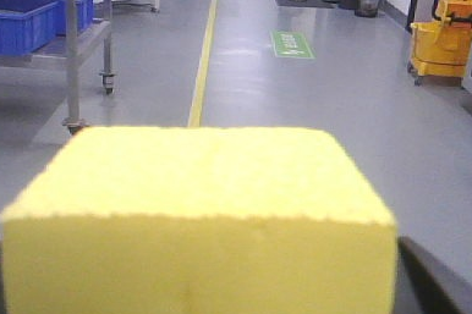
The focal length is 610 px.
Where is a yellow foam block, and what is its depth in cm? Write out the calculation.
Pixel: (199, 259)
Opposite edges: (3, 277), (395, 277)
Span in pixels = 395 - 3 = 392 px
True span: about 5.0 cm
Distance = focal length * true span / span in pixels = 610 * 5.0 / 392 = 7.8 cm
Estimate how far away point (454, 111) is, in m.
3.17
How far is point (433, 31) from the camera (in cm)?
350.0
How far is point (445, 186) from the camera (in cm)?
237.8
